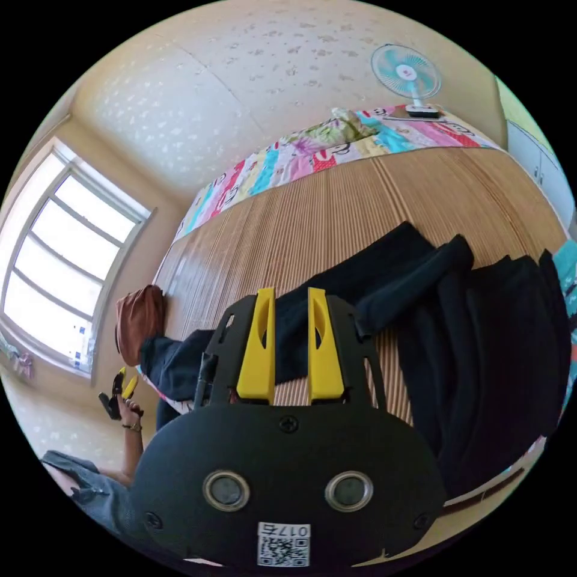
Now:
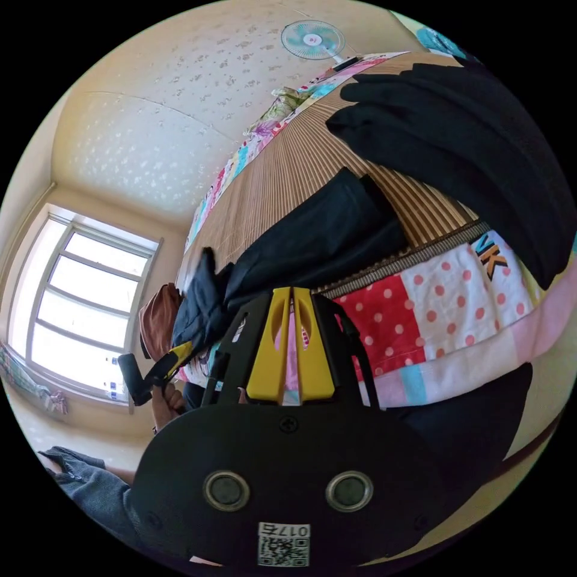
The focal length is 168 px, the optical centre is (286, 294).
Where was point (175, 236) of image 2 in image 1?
[170, 209]
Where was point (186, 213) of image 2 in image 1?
[188, 189]
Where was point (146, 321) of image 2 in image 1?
[124, 319]
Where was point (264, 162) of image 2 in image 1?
[295, 212]
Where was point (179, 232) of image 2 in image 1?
[175, 206]
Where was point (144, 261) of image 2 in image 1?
[131, 225]
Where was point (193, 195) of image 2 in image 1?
[202, 174]
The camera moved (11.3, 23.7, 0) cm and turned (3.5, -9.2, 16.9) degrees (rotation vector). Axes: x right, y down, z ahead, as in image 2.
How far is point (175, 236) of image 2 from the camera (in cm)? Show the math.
Match in image 1: (170, 209)
Lens distortion: too large to triangulate
Estimated depth ≈ 174.4 cm
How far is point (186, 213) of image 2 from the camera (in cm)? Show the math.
Match in image 1: (188, 189)
Lens distortion: too large to triangulate
Estimated depth ≈ 162.2 cm
